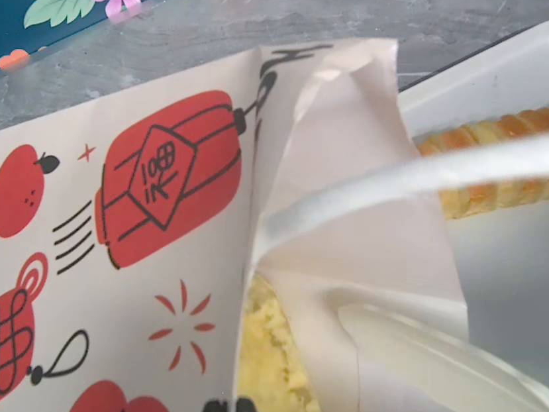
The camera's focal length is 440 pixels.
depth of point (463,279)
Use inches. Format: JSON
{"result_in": 10.7}

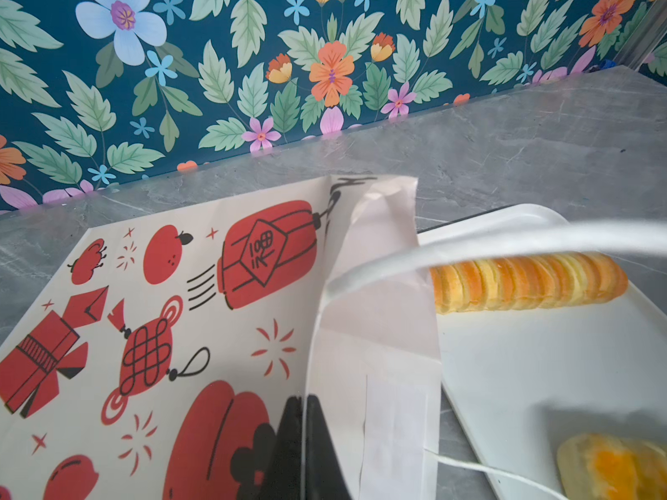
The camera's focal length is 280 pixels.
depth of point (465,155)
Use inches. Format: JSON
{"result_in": 17.2}

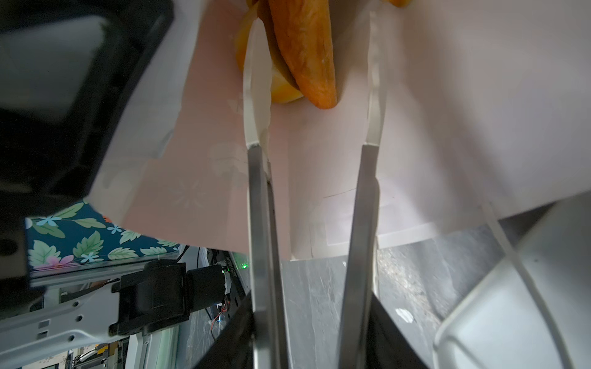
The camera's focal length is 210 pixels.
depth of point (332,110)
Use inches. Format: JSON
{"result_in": 7.2}

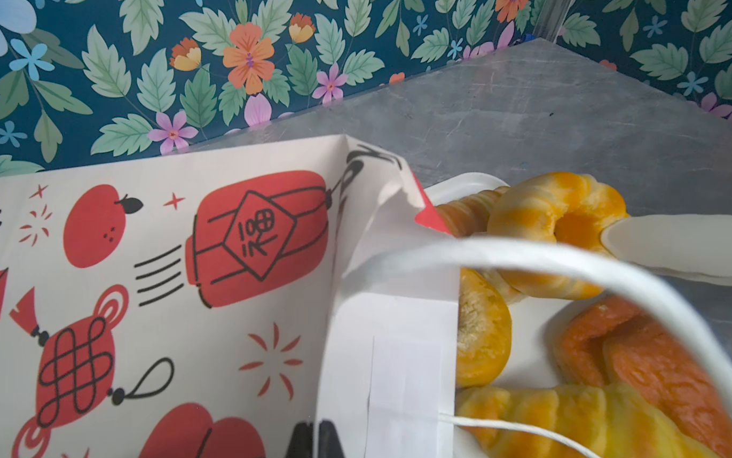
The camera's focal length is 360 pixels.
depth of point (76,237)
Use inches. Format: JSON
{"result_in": 6.4}

